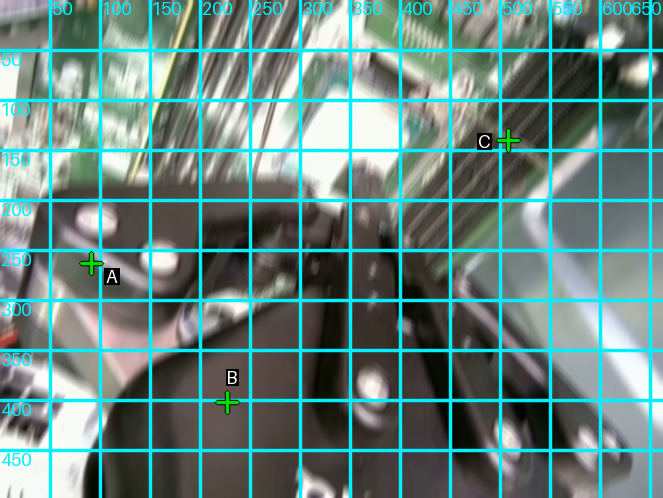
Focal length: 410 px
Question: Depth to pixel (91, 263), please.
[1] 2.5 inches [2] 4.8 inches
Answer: 1

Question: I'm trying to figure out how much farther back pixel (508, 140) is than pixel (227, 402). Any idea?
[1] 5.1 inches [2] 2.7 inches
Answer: 1

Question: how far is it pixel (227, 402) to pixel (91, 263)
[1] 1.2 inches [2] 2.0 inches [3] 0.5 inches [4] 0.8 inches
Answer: 1

